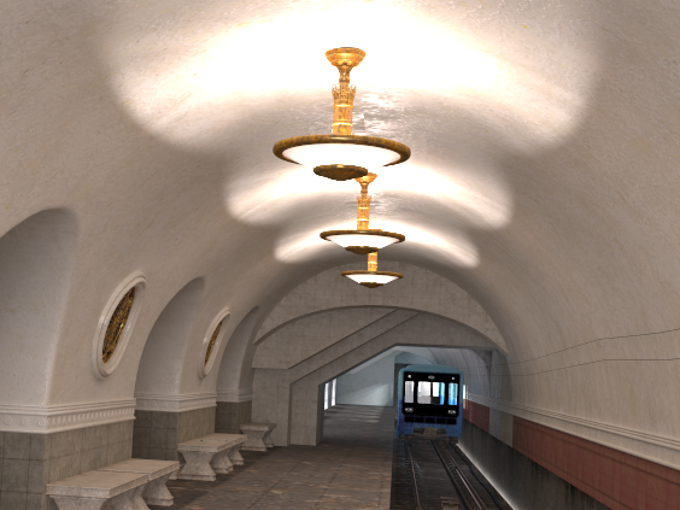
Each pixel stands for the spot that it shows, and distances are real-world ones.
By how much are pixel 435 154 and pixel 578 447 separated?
17.9 feet

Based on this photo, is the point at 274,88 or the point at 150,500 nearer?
the point at 274,88

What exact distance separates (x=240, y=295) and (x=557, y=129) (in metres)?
10.2

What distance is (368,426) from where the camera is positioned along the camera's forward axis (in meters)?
34.9

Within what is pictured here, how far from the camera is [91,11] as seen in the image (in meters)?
5.99

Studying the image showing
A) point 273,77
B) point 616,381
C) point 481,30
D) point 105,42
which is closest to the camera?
point 105,42

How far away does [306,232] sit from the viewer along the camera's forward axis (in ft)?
54.2

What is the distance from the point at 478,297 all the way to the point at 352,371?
38.3 m

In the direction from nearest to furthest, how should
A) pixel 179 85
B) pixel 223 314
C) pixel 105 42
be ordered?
pixel 105 42
pixel 179 85
pixel 223 314

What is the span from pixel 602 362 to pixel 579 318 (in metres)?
0.73

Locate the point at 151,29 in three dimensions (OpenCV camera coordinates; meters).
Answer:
(-1.18, -1.41, 6.64)

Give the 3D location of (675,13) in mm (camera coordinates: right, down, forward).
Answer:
(1615, -1165, 5361)

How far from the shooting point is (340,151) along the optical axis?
7.54 m

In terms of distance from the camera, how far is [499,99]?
831cm

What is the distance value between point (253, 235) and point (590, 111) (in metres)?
7.83

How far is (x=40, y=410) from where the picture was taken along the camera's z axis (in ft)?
31.5

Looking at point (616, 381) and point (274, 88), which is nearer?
point (274, 88)

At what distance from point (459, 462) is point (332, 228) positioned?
65.4ft

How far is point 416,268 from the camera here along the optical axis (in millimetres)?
22178

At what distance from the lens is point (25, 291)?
9506 mm

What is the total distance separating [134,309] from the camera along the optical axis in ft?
38.6

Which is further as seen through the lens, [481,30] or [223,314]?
[223,314]

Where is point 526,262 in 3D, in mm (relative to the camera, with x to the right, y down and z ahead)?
(2376, 95, 14011)
